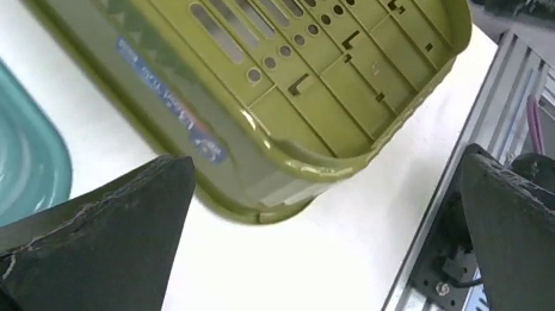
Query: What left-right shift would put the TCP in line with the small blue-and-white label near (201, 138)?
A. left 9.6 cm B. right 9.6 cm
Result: A.
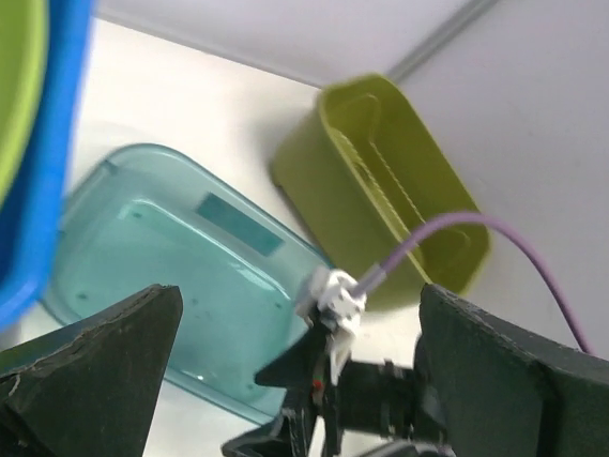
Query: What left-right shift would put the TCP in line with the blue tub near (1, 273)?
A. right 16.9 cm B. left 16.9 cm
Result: B.
